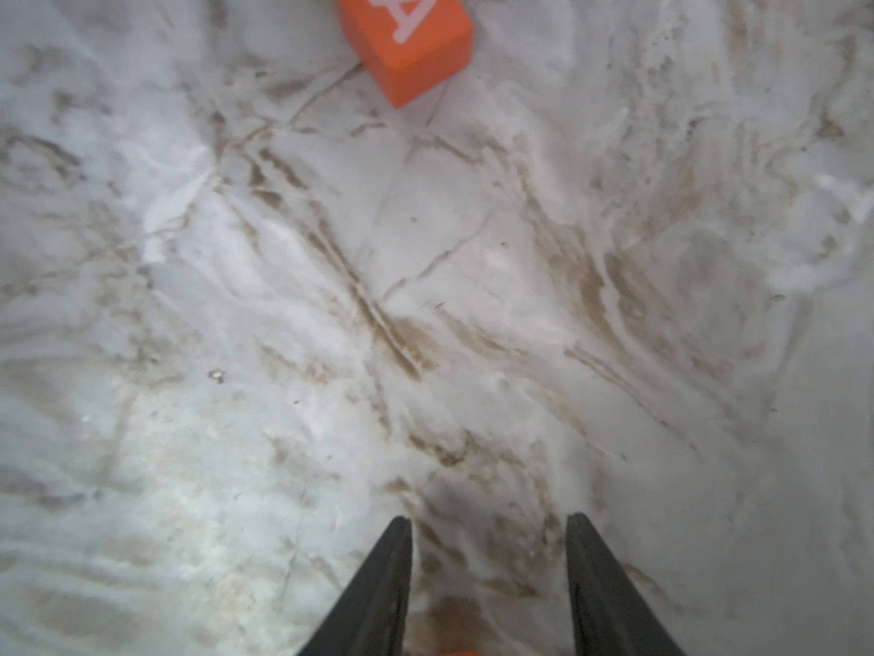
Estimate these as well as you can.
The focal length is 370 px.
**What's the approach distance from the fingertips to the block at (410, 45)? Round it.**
Counting only the direction the gripper points, the block at (410, 45) is ahead of the jaw tips by 7 cm.

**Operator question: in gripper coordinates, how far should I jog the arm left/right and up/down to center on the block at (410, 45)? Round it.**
In the gripper's own frame, pointing the fingers straight at the block at (410, 45) calls for a shift of 2 cm to the left and 11 cm up.

